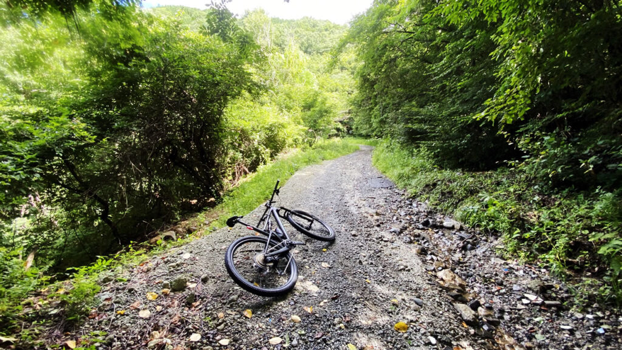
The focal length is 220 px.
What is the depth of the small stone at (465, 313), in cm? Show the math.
Endpoints: (454, 302), (477, 324)
Physical size ~ 39.0 cm
Apparent size = sqrt((477 - 454)**2 + (324 - 302)**2) = 32 px
Distance from the camera = focal length * physical size / apparent size = 220 * 39.0 / 32 = 268.1 cm
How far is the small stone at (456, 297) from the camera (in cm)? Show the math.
Endpoints: (447, 294), (468, 299)
Physical size ~ 30.0 cm
Apparent size = sqrt((468 - 447)**2 + (299 - 294)**2) = 22 px
Distance from the camera = focal length * physical size / apparent size = 220 * 30.0 / 22 = 300.0 cm
